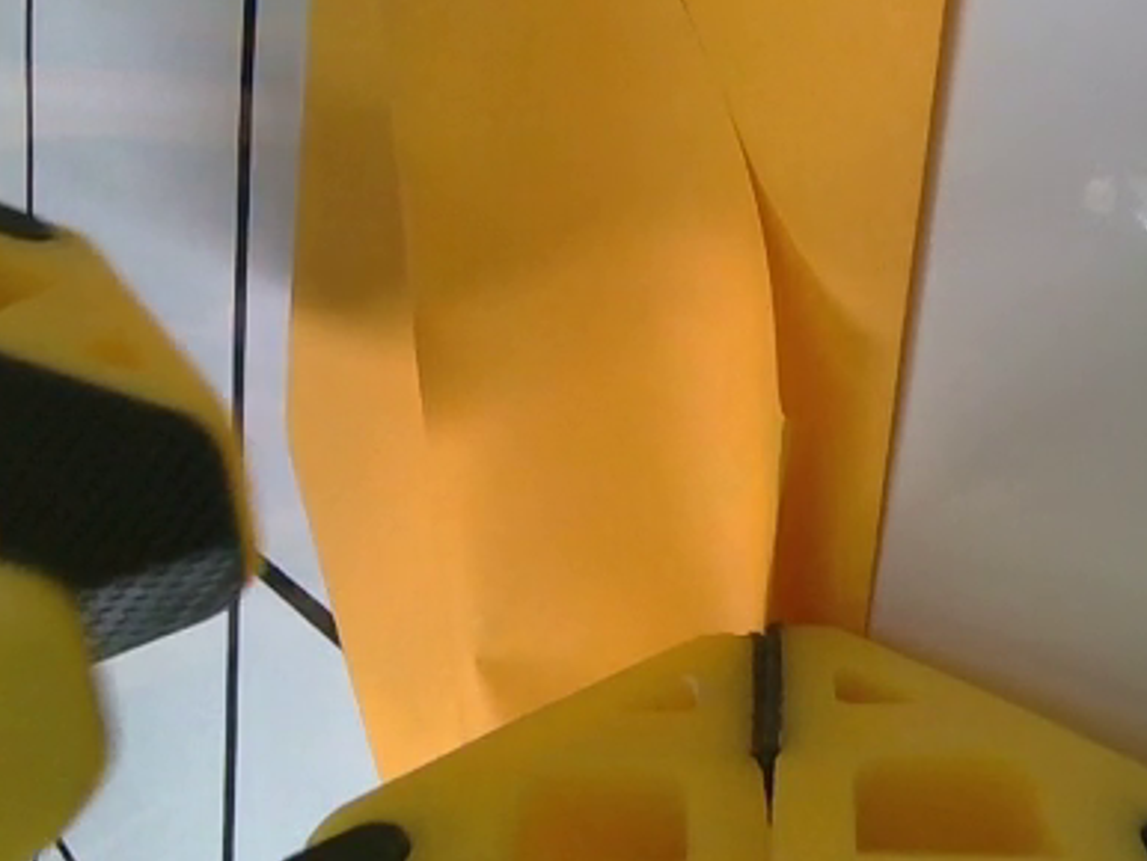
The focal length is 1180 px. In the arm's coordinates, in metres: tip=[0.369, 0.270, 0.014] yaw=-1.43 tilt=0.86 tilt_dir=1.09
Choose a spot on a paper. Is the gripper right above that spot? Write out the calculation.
Paper: pixel (598, 138)
Going straight down, the gripper lands at: (806, 685)
Gap right in the image ≈ -0.018 m
Gap up in the image ≈ 0.046 m
Image right, in the arm's axes = (cos(yaw), sin(yaw)) = (cos(-1.43), sin(-1.43)) = (0.140, -0.990)
Image up, in the arm's axes = (-sin(yaw), cos(yaw)) = (0.990, 0.140)
Move = gap right × image right + gap up × image up = -0.018 × (0.140, -0.990) + 0.046 × (0.990, 0.140) = (0.043, 0.024) m
New position = tip + move = (0.369, 0.270) + (0.043, 0.024) = (0.412, 0.294) m
Length of the move = √(0.043² + 0.024²) = 0.049 m
Lined up (within 0.02 m)? 0.049 ≥ 0.02, so no
